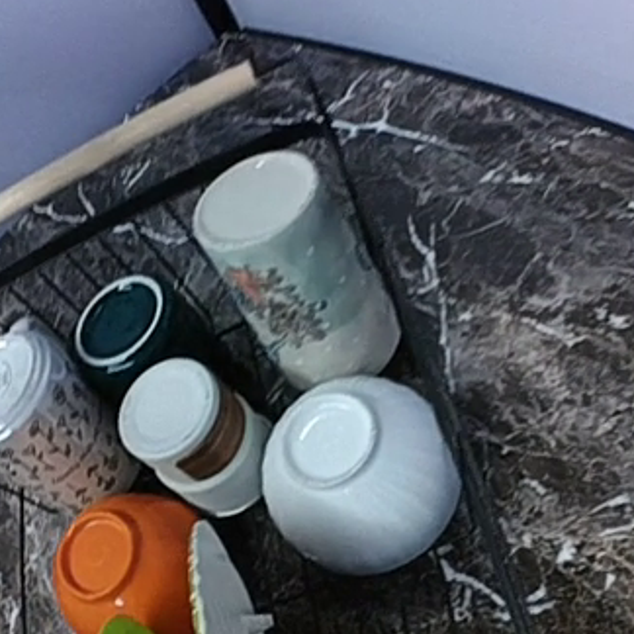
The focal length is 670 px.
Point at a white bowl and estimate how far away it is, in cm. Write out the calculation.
Position in the image: (362, 478)
Edges: (320, 385), (395, 568)
Size in pixels = √((395 - 320)² + (568 - 385)²) = 198 px
True size ≈ 10.8 cm
Distance from the camera = focal length · true size / size in pixels = 670 · 10.8 / 198 = 36.5 cm
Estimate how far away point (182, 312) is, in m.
0.425
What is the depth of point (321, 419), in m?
0.358
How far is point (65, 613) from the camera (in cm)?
37.2
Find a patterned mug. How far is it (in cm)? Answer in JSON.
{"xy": [22, 413], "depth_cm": 36.6}
